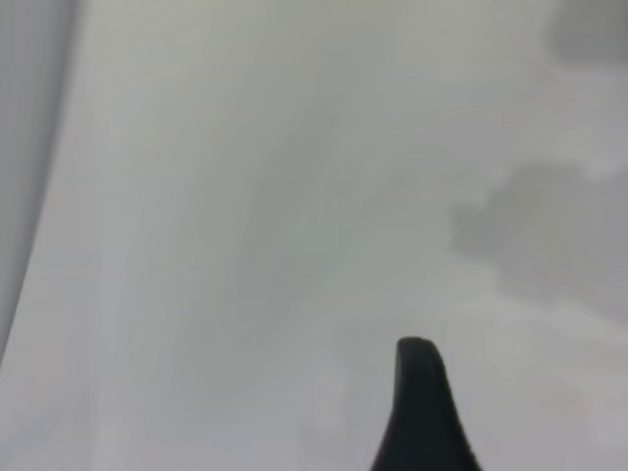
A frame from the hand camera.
* **the spot at (223, 296) depth:** 0.322 metres.
* **the spot at (308, 373) ↔ the spot at (142, 422) distance:** 0.141 metres.
* **dist the spot at (429, 183) to the spot at (223, 296):** 0.134 metres.
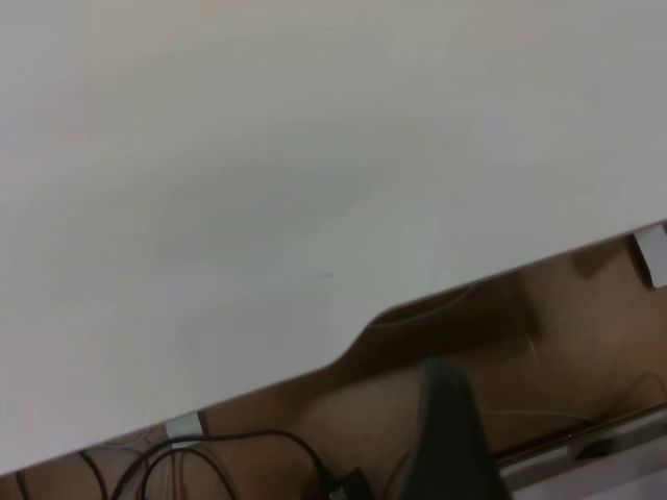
* **the spot at (69, 305) depth:** 0.440 metres.
* **the spot at (126, 302) ↔ the spot at (316, 43) distance:** 0.237 metres.
* **dist the spot at (156, 379) to the spot at (69, 305):** 0.080 metres.
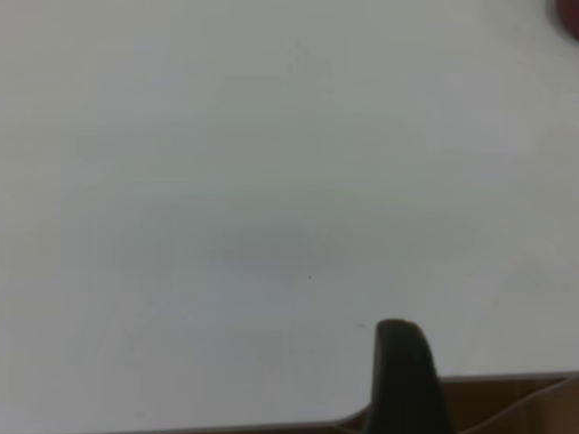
* **the spot at (184, 399) depth:** 0.449 metres.
* **the spot at (184, 399) ↔ the spot at (88, 195) distance:** 0.164 metres.
* **dist the spot at (361, 121) to the spot at (183, 206):** 0.150 metres.
